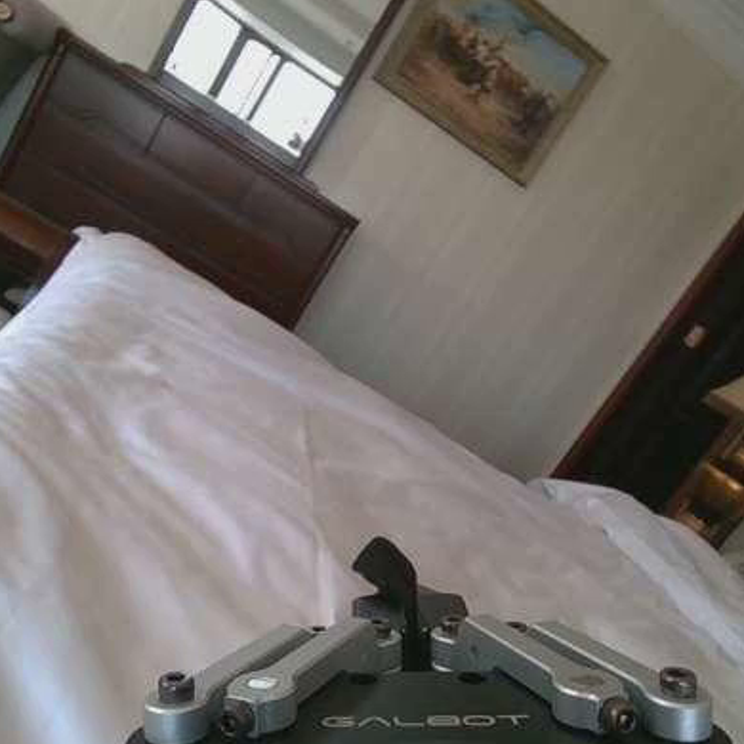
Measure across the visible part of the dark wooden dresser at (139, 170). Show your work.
Actual size: about 113.0 cm
Opposite edges: (27, 108), (325, 274)
Apparent size = sqrt((325 - 27)^2 + (274 - 108)^2) = 341 px
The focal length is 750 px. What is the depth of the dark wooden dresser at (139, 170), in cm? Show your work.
Depth = focal length * actual size / apparent size = 750 * 113.0 / 341 = 248.5 cm
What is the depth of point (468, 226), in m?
3.289
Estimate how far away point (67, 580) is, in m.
0.401
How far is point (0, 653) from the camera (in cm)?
33.0
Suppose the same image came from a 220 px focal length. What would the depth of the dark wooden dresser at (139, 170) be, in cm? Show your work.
Depth = focal length * actual size / apparent size = 220 * 113.0 / 341 = 72.9 cm
